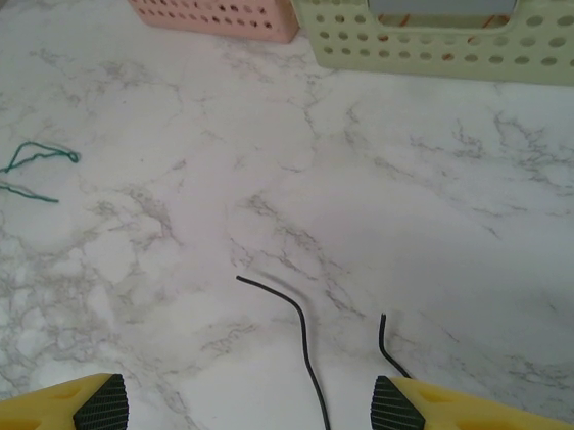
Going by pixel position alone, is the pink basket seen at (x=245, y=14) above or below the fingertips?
Above

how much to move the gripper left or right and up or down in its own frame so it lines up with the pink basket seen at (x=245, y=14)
0.5 cm to the left, 9.7 cm up

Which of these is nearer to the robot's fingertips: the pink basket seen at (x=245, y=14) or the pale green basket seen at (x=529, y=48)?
The pale green basket

